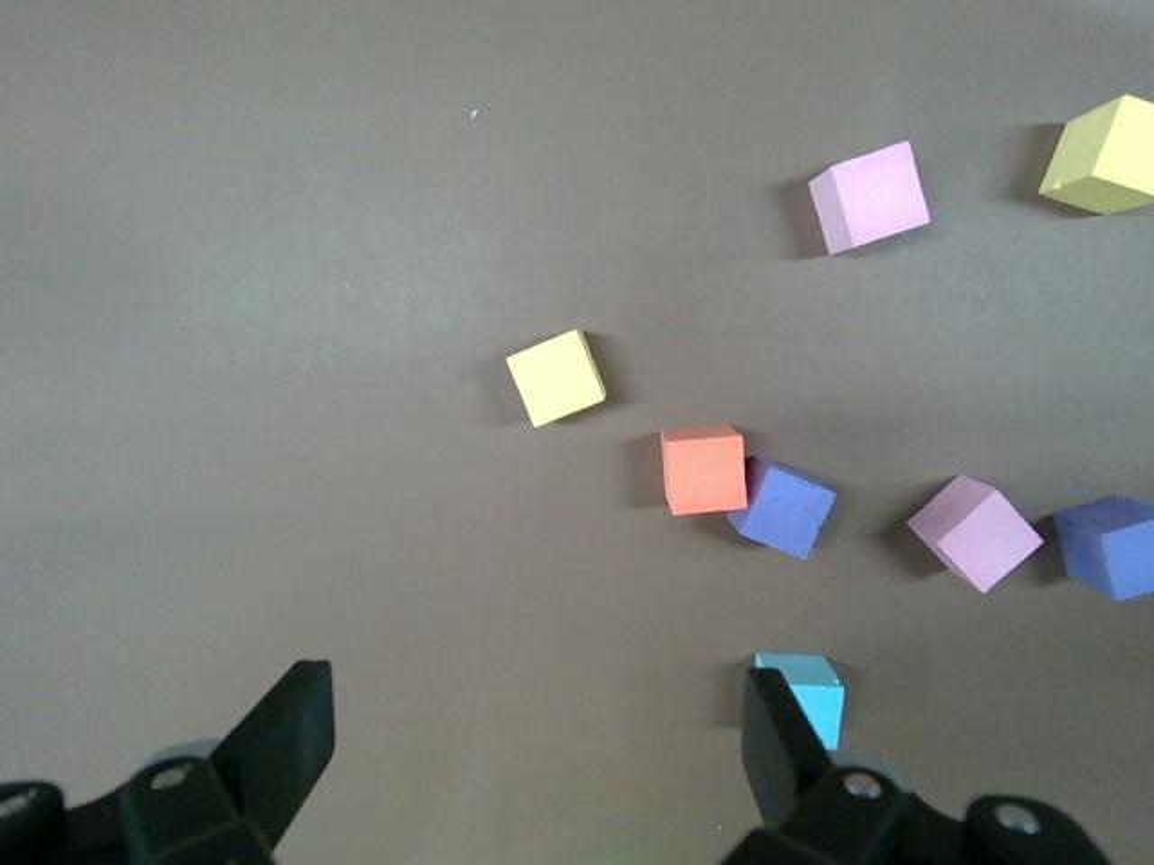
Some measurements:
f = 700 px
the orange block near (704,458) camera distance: 55.3 centimeters.
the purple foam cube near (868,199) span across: 7.7 centimeters.
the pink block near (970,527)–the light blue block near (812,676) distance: 18.1 centimeters.
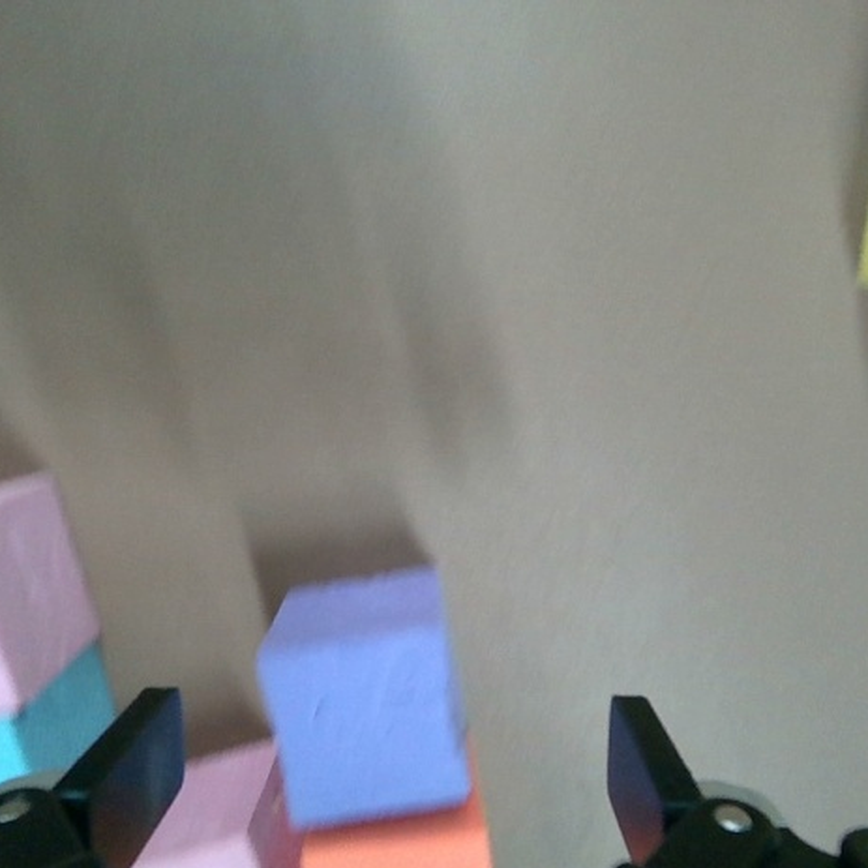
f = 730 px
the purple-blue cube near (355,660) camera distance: 21.7 centimeters.
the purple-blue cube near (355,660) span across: 5.7 centimeters.
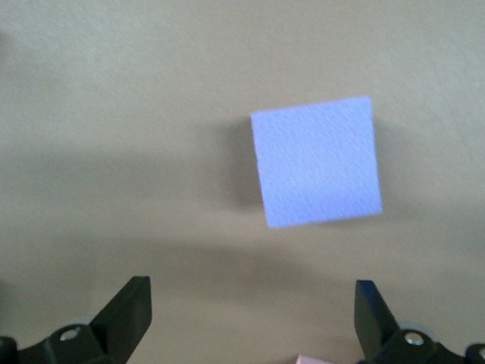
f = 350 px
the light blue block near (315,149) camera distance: 17.0 centimeters.
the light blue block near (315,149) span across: 5.8 centimeters.
